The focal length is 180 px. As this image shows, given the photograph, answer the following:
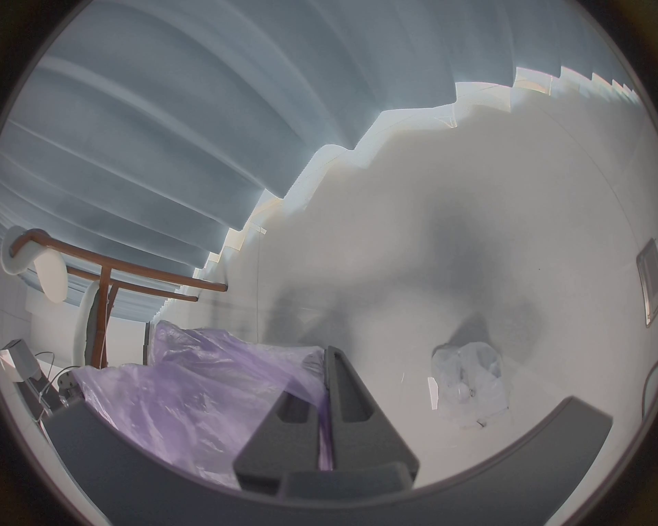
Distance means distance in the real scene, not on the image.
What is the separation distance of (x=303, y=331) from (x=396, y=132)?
443mm

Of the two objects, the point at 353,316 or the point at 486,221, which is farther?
the point at 353,316

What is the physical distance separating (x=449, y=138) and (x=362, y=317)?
343mm

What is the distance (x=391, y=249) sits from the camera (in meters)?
0.260

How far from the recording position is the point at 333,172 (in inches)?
15.00

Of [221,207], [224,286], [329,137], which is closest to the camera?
[329,137]

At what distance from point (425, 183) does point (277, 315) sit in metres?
0.380

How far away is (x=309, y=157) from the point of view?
400mm

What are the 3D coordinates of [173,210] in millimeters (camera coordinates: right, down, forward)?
(-473, -160, 421)

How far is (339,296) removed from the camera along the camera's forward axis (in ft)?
0.964

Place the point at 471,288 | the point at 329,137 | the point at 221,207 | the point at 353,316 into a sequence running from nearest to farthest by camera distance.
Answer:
the point at 471,288, the point at 353,316, the point at 329,137, the point at 221,207

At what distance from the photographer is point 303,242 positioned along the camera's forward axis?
375 mm

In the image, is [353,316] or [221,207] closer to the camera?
[353,316]

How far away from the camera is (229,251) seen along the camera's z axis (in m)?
0.618

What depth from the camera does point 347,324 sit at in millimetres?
272

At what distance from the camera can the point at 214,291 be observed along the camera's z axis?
0.614m

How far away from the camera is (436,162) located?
242mm

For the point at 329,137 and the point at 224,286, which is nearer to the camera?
the point at 329,137

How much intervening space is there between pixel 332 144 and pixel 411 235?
0.338 m

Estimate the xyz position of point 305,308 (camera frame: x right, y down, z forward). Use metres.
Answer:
(-0.044, 0.086, 0.329)

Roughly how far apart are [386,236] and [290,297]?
0.732ft

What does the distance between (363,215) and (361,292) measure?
136mm

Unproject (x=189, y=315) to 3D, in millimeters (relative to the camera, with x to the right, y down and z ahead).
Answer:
(-707, 270, 740)
